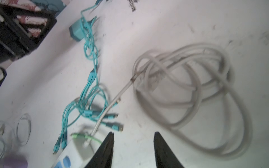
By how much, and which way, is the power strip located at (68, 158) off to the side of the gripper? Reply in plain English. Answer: The horizontal offset in the image from the tool tip to the power strip located at (68, 158) is 13.1 cm left.
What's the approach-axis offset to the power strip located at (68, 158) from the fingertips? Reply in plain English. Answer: For the fingertips to be even with the power strip located at (68, 158), the arm must advance 4.5 cm.
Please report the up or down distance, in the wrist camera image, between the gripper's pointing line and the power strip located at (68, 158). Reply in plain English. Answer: Looking through the wrist camera, the vertical separation between the gripper's forward line and the power strip located at (68, 158) is 12.7 cm down.
